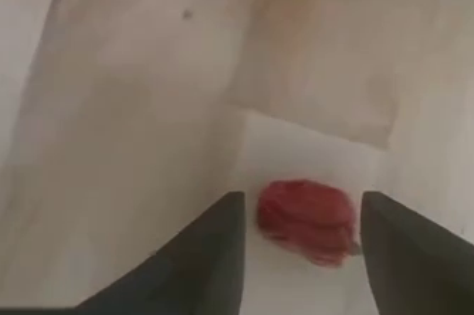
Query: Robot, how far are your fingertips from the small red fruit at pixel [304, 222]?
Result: Around 0.4 inches
